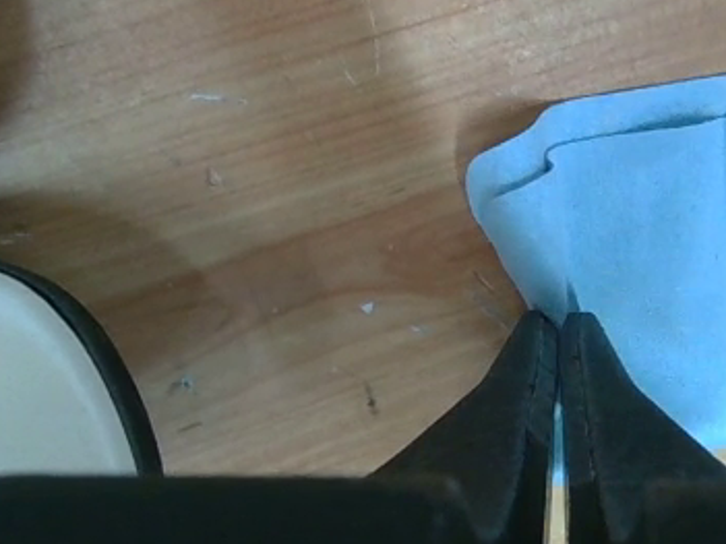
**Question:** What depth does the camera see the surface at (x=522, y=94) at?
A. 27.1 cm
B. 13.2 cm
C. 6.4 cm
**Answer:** B. 13.2 cm

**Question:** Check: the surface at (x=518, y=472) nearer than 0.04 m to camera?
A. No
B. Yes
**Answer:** A. No

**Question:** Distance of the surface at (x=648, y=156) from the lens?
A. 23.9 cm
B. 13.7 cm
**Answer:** B. 13.7 cm

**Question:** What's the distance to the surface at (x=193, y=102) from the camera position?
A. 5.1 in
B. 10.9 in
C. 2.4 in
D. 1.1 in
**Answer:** A. 5.1 in

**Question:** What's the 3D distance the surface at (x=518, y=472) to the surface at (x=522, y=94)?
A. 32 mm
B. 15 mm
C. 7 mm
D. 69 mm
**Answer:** D. 69 mm

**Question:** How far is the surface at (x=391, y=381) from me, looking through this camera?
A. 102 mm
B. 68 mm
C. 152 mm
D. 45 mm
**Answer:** C. 152 mm

